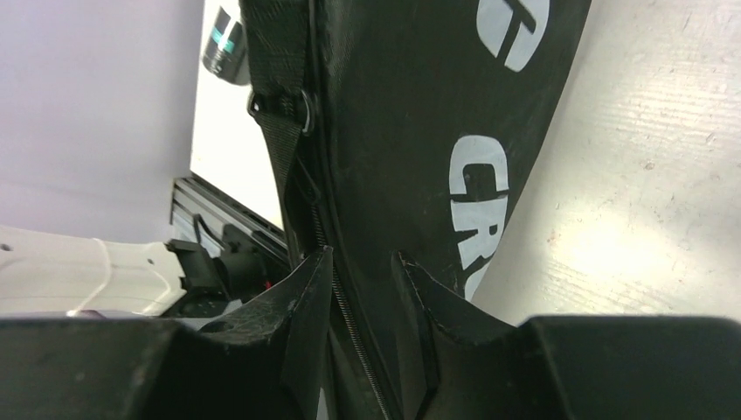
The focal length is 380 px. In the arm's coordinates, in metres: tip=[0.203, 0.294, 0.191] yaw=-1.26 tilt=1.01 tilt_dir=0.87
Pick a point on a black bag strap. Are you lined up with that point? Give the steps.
Black bag strap: pixel (276, 17)
Going straight down, the gripper lands at: (440, 237)
Offset right in the image: about -0.001 m
Offset up in the image: about 0.079 m
Image right, in the arm's axes = (cos(yaw), sin(yaw)) = (cos(-1.26), sin(-1.26)) = (0.306, -0.952)
Image up, in the arm's axes = (-sin(yaw), cos(yaw)) = (0.952, 0.306)
Move = offset right * image right + offset up * image up = -0.001 * (0.306, -0.952) + 0.079 * (0.952, 0.306) = (0.075, 0.025) m
New position = tip + move = (0.203, 0.294) + (0.075, 0.025) = (0.278, 0.319) m
Distance to move = sqrt(0.075^2 + 0.025^2) = 0.079 m
Lined up (within 0.02 m)? 0.079 >= 0.02, so no
